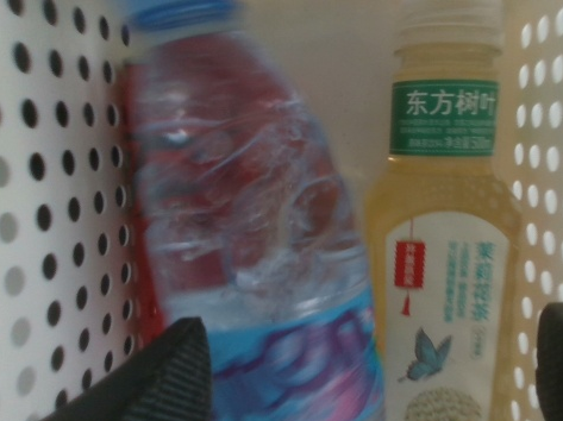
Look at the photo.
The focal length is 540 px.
**Question:** gap between jaw tips and the tea bottle? Measure in centimetres.
**Answer:** 7.2 centimetres.

